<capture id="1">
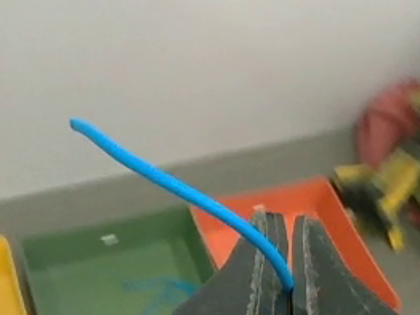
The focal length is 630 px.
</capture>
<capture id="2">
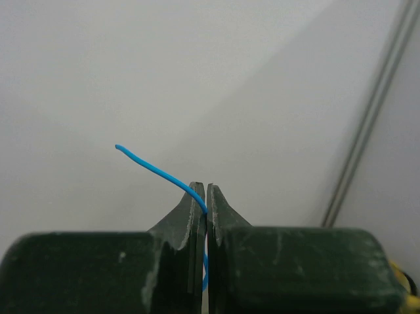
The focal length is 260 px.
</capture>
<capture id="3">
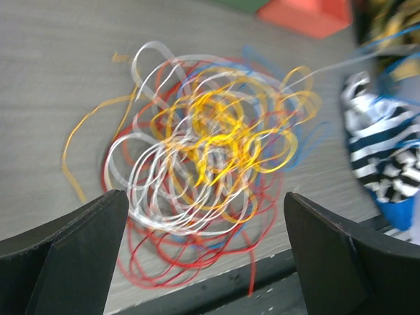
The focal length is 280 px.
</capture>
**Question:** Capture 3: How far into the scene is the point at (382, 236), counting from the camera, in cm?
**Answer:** approx. 8.6 centimeters

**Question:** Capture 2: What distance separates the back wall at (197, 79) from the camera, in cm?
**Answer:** approx. 43.7 centimeters

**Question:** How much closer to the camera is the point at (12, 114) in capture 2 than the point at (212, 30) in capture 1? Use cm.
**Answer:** 36.0 centimeters

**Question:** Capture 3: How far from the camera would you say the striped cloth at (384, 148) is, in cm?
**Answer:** approx. 55.2 centimeters

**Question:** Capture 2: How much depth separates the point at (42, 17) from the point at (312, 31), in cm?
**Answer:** approx. 15.6 centimeters

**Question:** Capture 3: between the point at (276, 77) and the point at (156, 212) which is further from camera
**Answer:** the point at (276, 77)

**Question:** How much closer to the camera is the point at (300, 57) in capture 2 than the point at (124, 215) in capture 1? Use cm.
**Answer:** 29.7 centimeters

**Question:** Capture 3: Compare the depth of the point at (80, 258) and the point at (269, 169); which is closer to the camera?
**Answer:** the point at (80, 258)

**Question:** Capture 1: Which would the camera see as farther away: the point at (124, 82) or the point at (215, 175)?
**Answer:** the point at (215, 175)

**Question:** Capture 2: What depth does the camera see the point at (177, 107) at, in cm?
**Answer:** approx. 44.5 centimeters

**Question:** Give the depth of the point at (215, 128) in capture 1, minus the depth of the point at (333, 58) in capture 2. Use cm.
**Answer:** 31.6 centimeters

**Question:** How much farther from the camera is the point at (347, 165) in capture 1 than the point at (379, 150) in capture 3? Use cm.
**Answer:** 35.0 centimeters

